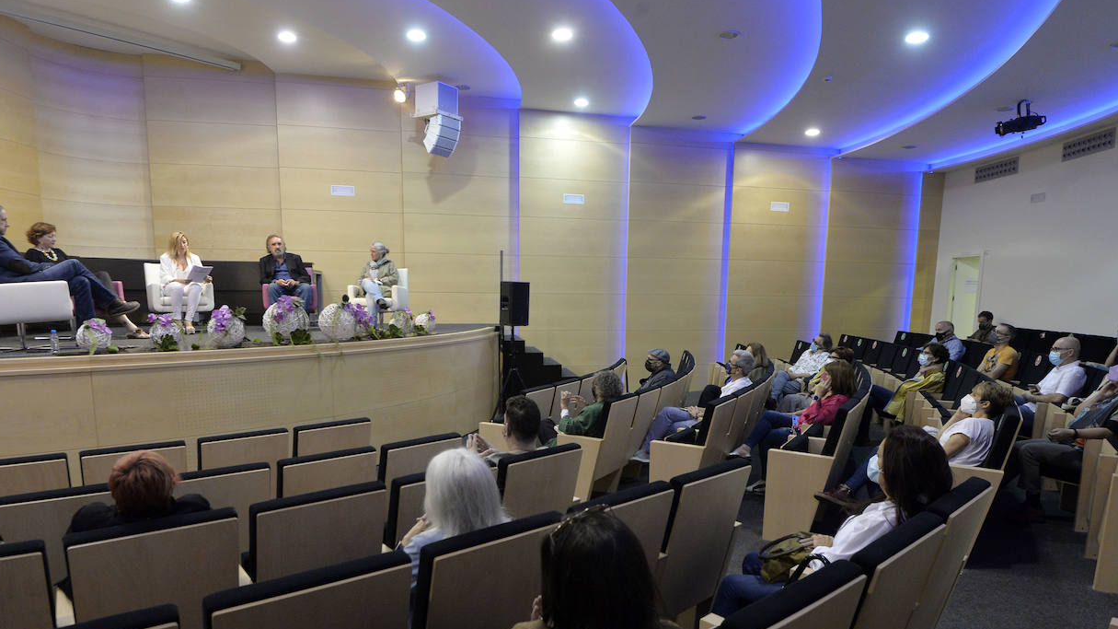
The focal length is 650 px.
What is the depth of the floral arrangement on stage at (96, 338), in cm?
447.3
